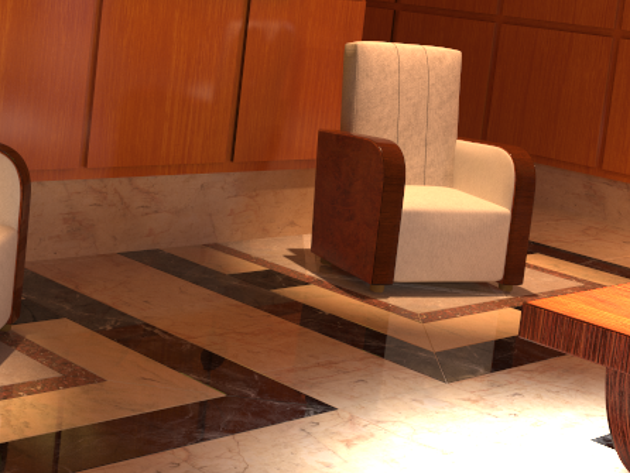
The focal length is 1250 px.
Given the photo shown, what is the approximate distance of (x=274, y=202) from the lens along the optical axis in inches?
228

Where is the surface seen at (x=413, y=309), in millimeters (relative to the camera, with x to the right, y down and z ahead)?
(368, 273, 4885)

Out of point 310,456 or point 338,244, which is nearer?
point 310,456

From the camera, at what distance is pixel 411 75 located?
5393 mm

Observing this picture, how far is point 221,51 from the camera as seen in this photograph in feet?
17.3

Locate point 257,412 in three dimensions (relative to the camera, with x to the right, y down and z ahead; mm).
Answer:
(-163, 488, 3570)

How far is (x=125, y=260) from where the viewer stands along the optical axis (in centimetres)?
506

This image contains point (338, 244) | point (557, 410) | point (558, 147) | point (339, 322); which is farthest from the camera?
point (558, 147)

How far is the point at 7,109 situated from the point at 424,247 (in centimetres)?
173

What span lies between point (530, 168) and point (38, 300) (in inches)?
83.2

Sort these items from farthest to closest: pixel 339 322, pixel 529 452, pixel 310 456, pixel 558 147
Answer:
pixel 558 147
pixel 339 322
pixel 529 452
pixel 310 456

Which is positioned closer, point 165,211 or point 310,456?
point 310,456

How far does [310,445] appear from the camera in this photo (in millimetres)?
3391

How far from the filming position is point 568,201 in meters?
7.56

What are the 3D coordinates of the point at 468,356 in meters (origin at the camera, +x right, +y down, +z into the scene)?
(0.51, 0.40, 4.38)

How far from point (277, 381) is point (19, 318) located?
92 cm

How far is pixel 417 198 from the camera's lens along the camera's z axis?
5.11 meters

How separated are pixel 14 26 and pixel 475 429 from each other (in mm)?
2191

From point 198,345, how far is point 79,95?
1.25 metres

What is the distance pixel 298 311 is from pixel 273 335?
0.35 metres

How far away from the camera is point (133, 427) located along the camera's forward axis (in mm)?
3339

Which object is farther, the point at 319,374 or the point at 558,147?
the point at 558,147

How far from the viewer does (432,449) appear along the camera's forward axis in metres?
3.48
